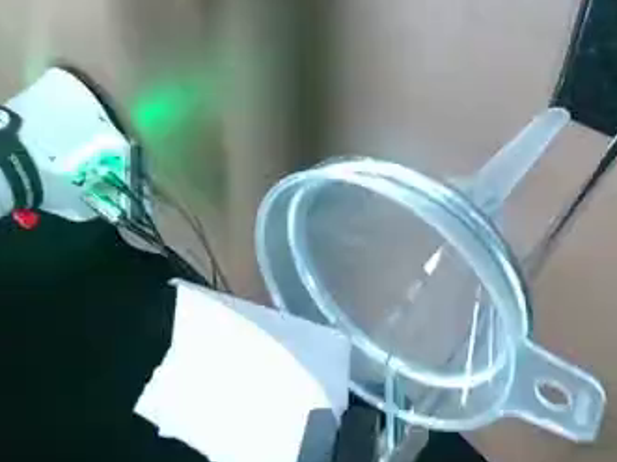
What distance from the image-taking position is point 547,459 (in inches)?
30.08

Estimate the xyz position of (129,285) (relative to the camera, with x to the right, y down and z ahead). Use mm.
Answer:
(-239, 73, 1015)

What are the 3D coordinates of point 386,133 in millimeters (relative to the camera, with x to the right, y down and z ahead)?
(71, -88, 637)

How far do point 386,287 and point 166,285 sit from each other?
0.814m

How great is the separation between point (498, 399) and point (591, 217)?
1.277 feet

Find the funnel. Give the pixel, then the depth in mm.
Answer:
(384,280), 235 mm

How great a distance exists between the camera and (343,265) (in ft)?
0.781

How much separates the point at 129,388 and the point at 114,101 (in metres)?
0.355

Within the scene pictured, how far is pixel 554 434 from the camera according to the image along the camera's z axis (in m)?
0.732

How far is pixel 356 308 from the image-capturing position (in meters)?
0.242

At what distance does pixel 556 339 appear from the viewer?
2.135 feet

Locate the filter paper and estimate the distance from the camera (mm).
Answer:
(237, 375), 184 mm

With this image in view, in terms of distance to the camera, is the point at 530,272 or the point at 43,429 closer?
the point at 530,272

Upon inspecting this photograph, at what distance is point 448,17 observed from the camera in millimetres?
528

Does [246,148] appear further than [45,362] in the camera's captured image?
No

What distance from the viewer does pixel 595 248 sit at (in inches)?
22.12

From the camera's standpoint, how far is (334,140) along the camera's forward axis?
2.258ft

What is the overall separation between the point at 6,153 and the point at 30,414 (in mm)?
312

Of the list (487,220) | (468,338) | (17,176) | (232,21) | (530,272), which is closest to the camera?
(487,220)
